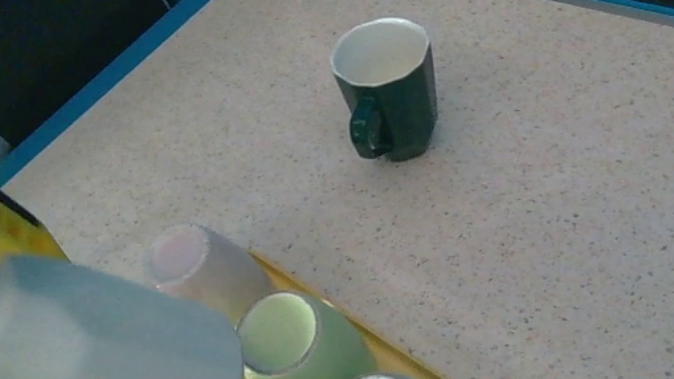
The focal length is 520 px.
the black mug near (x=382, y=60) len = 12.3 centimeters.
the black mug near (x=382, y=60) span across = 7.5 centimeters.
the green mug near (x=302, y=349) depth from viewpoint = 31.4 centimeters.
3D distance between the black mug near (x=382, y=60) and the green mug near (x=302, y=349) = 27.0 centimeters.
